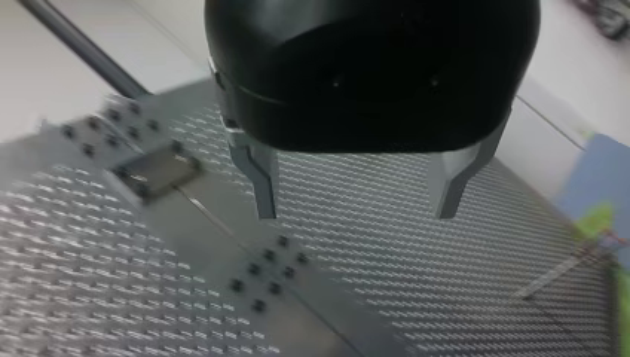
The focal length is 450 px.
[request] Depth to the spot at [214, 268], please. (Unit: cm)
[reply] The distance between the lens and the spot at [214, 268] is 43.4 centimetres.
[request] Which of the spot at [534, 171] and the spot at [357, 228] is the camera farther from?
[reply] Of the spot at [534, 171] and the spot at [357, 228], the more distant from the viewpoint is the spot at [534, 171].
[request] What's the camera depth reading for the spot at [293, 220]? (Unit: cm)
[reply] The camera depth at the spot at [293, 220] is 55.2 centimetres.
[request] Which is more close to camera, the spot at [590, 82] or the spot at [348, 275]?
[reply] In this photo, of the spot at [590, 82] and the spot at [348, 275], the one closer to the camera is the spot at [348, 275].
[request] Where along the depth axis is the spot at [85, 336], counting from the camera? (Unit: cm)
[reply] The camera sees the spot at [85, 336] at a depth of 34.9 centimetres.
